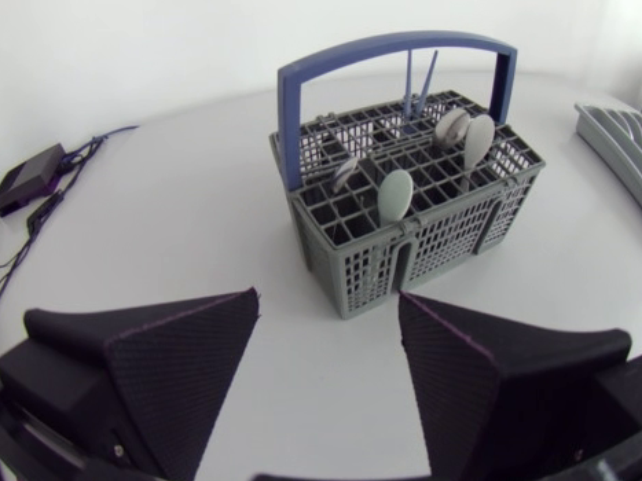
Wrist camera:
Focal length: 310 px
further back: the surface at <96, 260> or the surface at <516, 81> = surface at <516, 81>
the surface at <490, 88> z-depth (centimetres) = 54.7
the surface at <171, 228> depth value (centimetres) = 37.7
